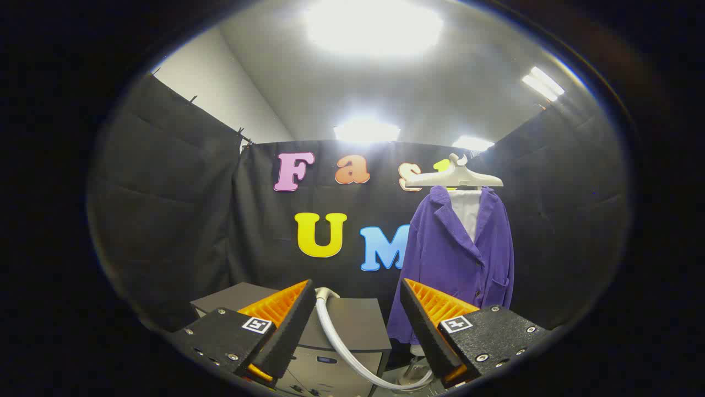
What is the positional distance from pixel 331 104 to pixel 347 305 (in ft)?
9.409

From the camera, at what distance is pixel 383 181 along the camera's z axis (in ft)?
3.893

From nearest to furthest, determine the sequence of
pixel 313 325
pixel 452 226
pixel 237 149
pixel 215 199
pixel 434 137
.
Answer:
pixel 313 325 → pixel 452 226 → pixel 215 199 → pixel 237 149 → pixel 434 137

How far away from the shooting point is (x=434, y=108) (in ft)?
7.730

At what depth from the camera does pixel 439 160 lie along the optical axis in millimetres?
1320

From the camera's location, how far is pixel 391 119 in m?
2.815

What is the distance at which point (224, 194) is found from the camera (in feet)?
2.966

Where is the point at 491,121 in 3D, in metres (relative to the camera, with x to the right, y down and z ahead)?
(2.595, -1.869, 2.387)

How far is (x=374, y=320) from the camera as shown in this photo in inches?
15.29

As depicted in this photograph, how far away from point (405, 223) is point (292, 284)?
817mm

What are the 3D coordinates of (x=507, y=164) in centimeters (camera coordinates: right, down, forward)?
(100.8, -32.0, 86.3)

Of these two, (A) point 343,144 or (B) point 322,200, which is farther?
(A) point 343,144

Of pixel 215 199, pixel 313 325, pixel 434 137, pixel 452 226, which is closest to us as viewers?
pixel 313 325

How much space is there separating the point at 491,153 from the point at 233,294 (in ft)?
5.768

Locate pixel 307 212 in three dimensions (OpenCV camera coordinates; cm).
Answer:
(-30.9, 4.4, 108.7)

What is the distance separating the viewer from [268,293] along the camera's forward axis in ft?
1.621

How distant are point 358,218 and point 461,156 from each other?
1.130 metres

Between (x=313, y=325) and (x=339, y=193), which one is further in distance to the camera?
(x=339, y=193)

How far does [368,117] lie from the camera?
9.022ft

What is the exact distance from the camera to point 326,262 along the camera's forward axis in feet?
3.326

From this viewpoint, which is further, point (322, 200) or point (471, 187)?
point (322, 200)

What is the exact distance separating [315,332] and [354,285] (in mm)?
716

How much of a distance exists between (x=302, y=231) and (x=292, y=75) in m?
2.190
